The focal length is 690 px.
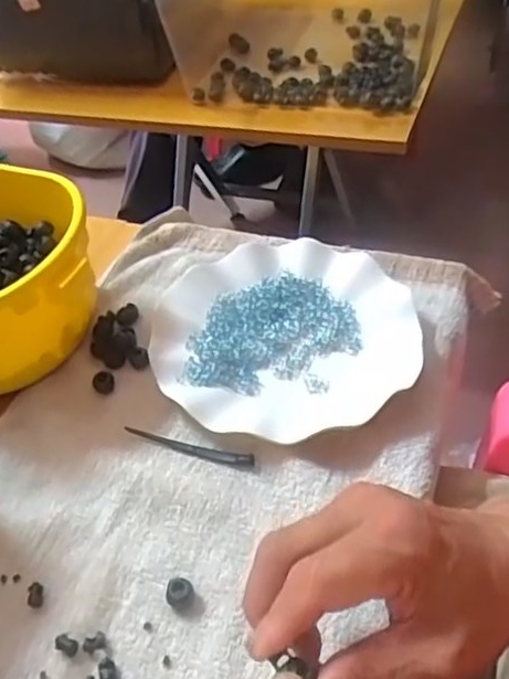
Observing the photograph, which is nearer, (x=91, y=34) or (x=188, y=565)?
(x=188, y=565)

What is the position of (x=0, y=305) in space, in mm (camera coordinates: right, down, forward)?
(-158, -21, 414)

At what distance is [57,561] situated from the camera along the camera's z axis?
0.399 m

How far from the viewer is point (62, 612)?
1.245 feet

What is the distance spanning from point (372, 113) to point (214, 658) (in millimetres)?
566

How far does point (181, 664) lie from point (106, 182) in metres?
1.403

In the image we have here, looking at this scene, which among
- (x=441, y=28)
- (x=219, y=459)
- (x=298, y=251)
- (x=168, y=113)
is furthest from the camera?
(x=441, y=28)

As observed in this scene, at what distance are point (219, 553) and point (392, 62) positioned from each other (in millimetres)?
619

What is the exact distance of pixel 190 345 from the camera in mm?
496

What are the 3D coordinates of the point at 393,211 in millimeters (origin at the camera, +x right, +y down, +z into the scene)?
(301, -282, 1530)

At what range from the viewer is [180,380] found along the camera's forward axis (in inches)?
18.56

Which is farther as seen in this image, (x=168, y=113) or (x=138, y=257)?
(x=168, y=113)

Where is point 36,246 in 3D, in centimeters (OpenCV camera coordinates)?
(-17.0, -7.2, 52.1)

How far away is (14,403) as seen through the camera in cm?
47.7

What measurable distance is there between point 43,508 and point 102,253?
0.293 m

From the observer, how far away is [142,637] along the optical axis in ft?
1.211

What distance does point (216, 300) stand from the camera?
0.517 metres

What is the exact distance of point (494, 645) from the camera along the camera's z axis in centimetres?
28.8

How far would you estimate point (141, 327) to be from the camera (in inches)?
20.85

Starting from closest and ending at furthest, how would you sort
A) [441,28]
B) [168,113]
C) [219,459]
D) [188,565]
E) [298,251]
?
1. [188,565]
2. [219,459]
3. [298,251]
4. [168,113]
5. [441,28]

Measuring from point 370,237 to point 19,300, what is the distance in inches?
48.00

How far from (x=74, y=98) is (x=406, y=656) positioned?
29.09 inches

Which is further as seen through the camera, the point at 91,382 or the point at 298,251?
the point at 298,251
